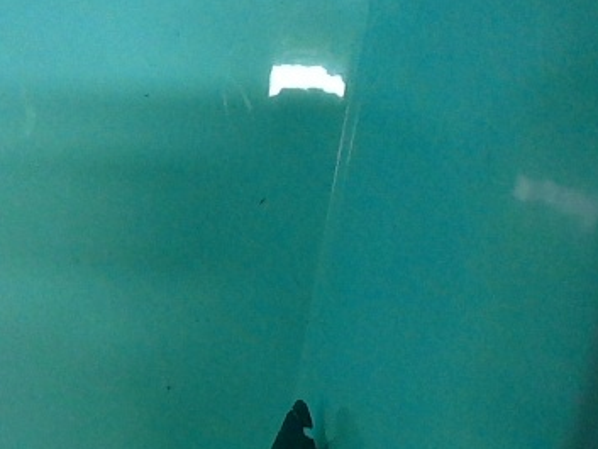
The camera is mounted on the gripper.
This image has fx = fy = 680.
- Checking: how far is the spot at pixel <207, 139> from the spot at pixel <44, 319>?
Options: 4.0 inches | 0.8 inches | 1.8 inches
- 1.8 inches
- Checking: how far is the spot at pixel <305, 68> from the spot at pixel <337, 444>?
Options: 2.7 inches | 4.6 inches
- 2.7 inches
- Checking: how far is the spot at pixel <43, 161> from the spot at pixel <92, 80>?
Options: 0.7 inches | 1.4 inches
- 0.7 inches
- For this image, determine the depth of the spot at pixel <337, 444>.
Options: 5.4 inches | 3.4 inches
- 3.4 inches
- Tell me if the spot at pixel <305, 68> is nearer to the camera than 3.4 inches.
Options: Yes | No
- No
